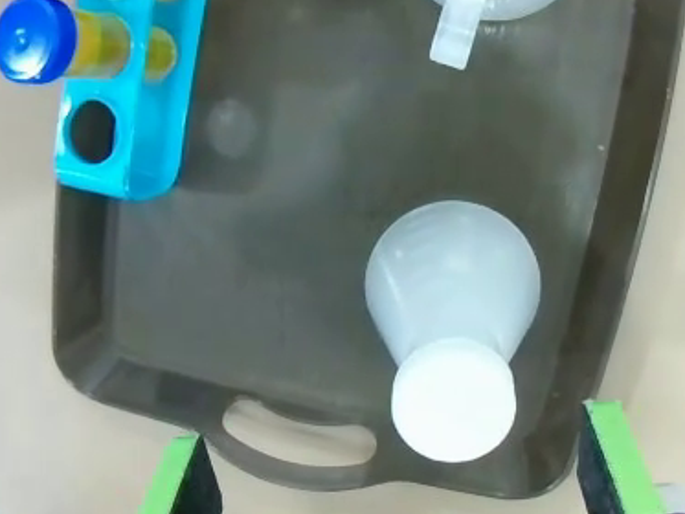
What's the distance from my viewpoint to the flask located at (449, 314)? Maybe 21.5 cm.
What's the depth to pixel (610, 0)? About 28.3 cm.
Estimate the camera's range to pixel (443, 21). Close to 21.2 cm.
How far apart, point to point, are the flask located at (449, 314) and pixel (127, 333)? approx 22.2 cm
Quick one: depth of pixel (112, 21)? Maybe 26.0 cm.
